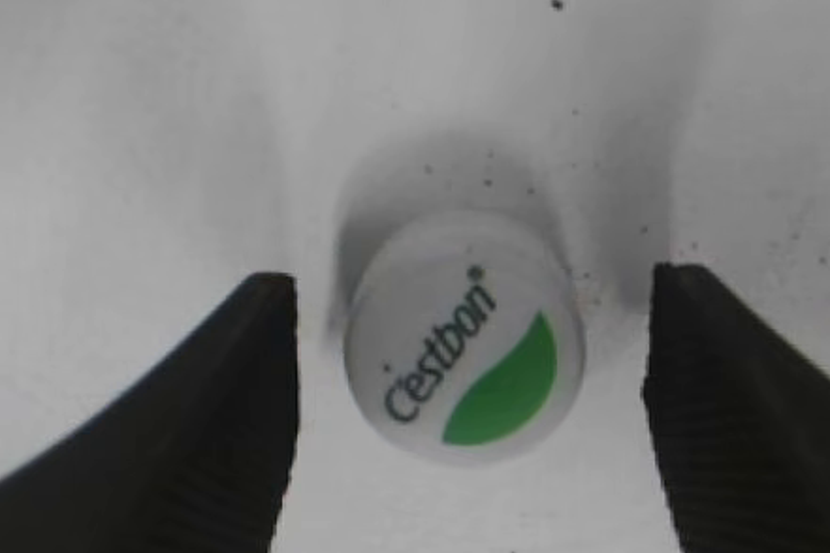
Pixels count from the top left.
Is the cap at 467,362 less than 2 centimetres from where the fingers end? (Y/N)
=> Y.
